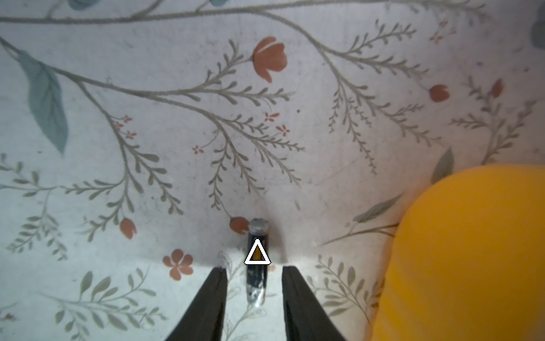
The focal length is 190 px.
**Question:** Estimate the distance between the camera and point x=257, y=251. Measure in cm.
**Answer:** 9.4 centimetres

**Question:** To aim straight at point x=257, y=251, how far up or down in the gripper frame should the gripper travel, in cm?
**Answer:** 1.1 centimetres up

